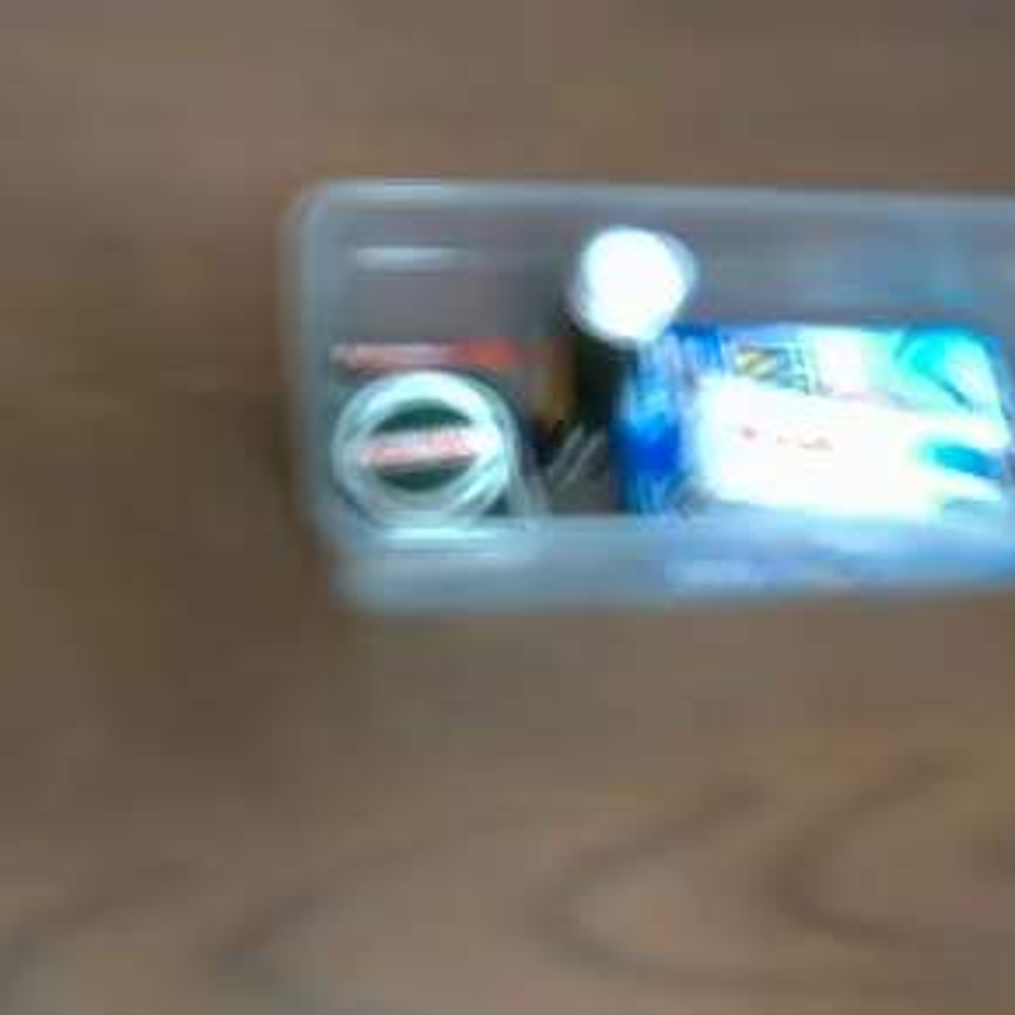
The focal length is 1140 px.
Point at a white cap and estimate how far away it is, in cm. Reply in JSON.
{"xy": [631, 285], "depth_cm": 36.8}
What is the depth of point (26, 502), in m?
0.436
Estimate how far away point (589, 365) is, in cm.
40.4
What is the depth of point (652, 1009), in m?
0.411
